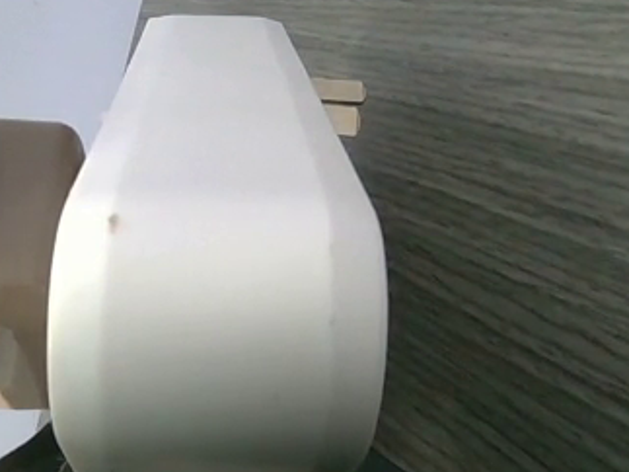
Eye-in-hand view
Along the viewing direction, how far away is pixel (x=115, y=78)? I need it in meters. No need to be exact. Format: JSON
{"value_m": 0.41}

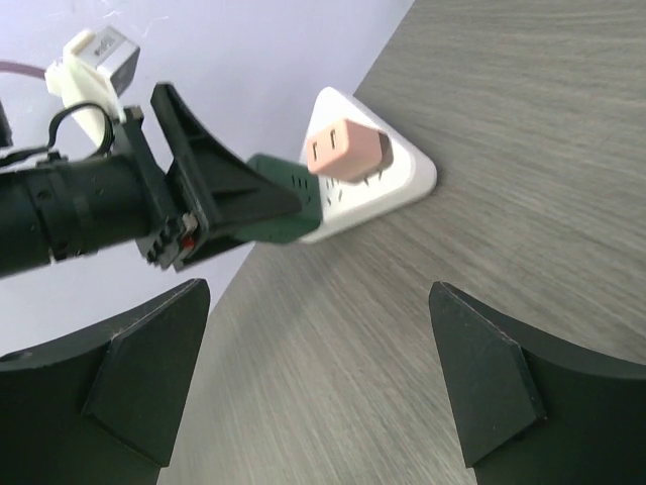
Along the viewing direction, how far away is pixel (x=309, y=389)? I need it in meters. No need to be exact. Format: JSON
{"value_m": 0.30}

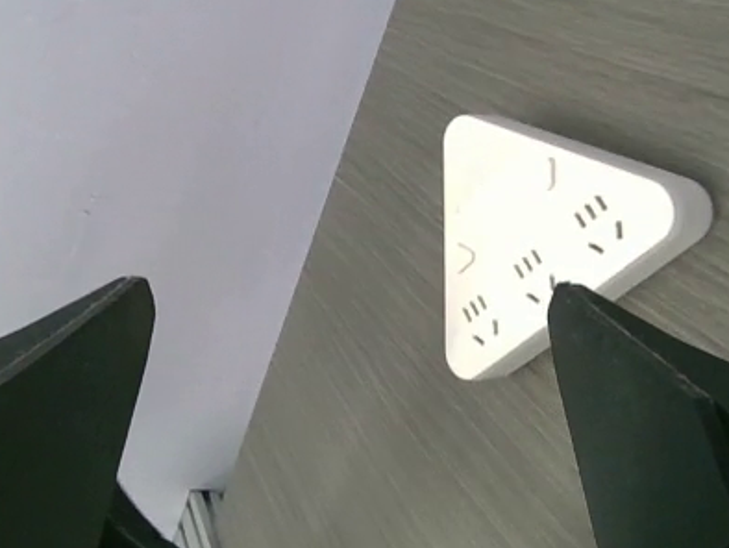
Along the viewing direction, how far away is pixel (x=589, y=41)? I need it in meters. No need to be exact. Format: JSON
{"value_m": 0.36}

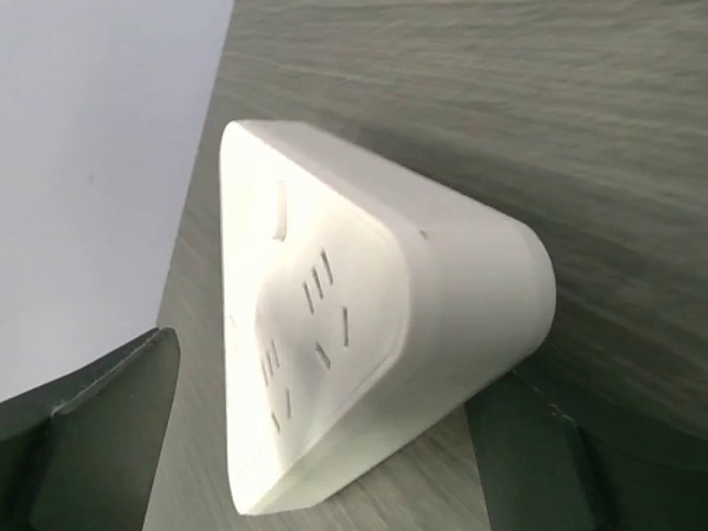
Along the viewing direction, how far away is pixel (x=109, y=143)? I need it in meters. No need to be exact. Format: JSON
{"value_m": 0.39}

